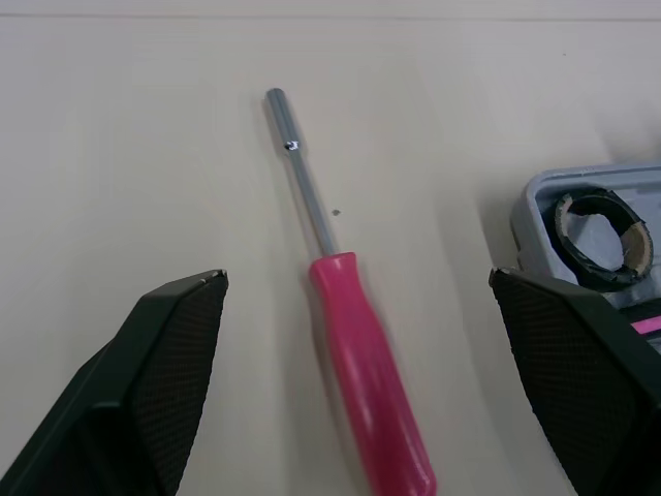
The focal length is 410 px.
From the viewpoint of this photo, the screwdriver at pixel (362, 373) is 5.5 in away.
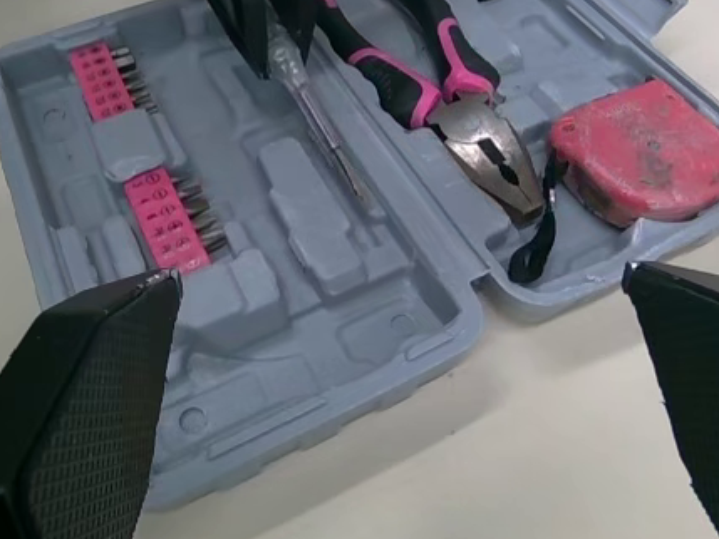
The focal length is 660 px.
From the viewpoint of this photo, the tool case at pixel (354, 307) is 8.8 in away.
